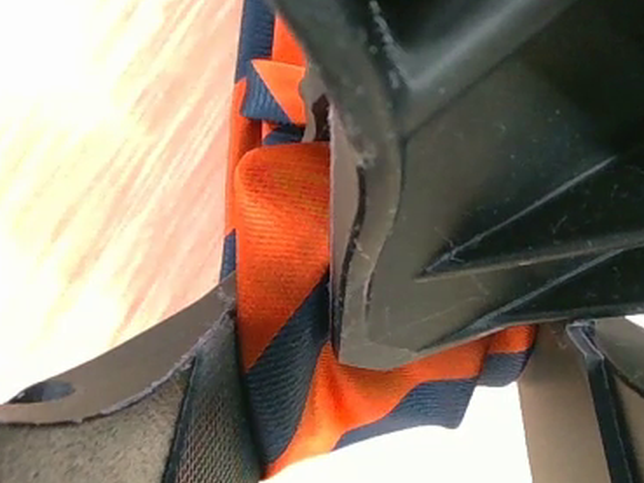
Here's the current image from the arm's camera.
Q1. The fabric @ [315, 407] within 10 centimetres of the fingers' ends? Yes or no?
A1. yes

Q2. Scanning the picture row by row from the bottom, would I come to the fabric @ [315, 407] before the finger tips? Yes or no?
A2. yes

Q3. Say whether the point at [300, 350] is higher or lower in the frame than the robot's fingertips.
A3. lower

